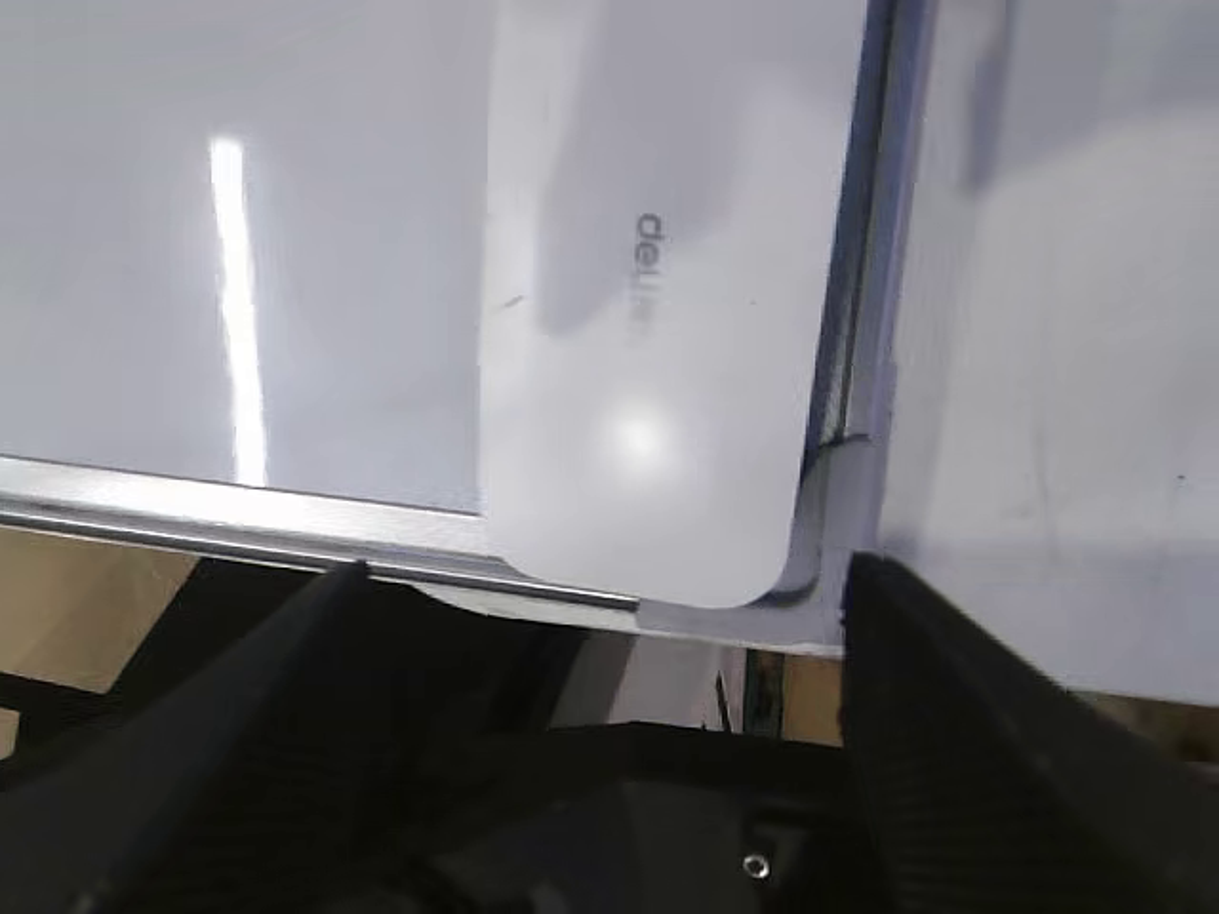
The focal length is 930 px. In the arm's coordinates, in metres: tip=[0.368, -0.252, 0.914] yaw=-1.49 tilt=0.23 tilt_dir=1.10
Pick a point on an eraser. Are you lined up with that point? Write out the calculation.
Eraser: at (656, 324)
Spot straight below the gripper: (658, 468)
Error right in the image ≈ -0.001 m
Error up in the image ≈ 0.027 m
Image right, in the arm's axes = (cos(yaw), sin(yaw)) = (cos(-1.49), sin(-1.49)) = (0.081, -0.997)
Image up, in the arm's axes = (-sin(yaw), cos(yaw)) = (0.997, 0.081)
Move = error right · image right + error up · image up = -0.001 · (0.081, -0.997) + 0.027 · (0.997, 0.081) = (0.027, 0.003) m
New position = tip + move = (0.368, -0.252) + (0.027, 0.003) = (0.395, -0.249) m
Distance to move = √(0.027² + 0.003²) = 0.027 m
Lined up (within 0.02 m)? 0.027 ≥ 0.02, so no
